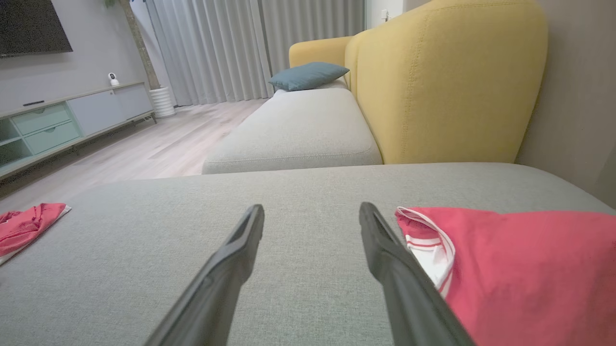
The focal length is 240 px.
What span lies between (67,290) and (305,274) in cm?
30.1

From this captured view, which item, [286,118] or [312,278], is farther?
[286,118]

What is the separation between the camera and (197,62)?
3520 millimetres

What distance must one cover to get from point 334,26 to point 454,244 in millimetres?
3735

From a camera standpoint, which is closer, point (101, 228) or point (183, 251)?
point (183, 251)

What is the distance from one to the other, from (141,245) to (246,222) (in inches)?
12.85

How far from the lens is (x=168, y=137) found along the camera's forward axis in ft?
7.57

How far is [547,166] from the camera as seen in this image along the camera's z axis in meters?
0.51

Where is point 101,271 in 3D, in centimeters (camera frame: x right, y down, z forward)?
(-27.1, 10.4, 30.2)

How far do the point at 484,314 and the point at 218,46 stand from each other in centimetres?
415.2

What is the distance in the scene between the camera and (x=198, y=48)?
3.42m

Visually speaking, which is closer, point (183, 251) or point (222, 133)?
point (183, 251)

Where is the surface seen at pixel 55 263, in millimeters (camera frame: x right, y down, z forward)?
(-366, 103, 326)

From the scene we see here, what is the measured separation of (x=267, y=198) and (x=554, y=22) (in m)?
0.68

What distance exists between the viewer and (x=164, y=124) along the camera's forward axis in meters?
2.85

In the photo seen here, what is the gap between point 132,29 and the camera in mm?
2780

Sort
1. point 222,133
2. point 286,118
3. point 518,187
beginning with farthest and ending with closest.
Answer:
1. point 222,133
2. point 286,118
3. point 518,187

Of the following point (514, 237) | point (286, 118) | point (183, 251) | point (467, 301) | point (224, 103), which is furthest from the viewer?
point (224, 103)

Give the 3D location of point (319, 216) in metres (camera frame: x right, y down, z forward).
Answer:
(0.016, 0.035, 0.342)

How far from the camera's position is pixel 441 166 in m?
0.48

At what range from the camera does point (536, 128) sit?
0.52 meters

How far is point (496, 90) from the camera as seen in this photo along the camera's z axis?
0.49 m

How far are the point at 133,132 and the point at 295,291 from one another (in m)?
3.20
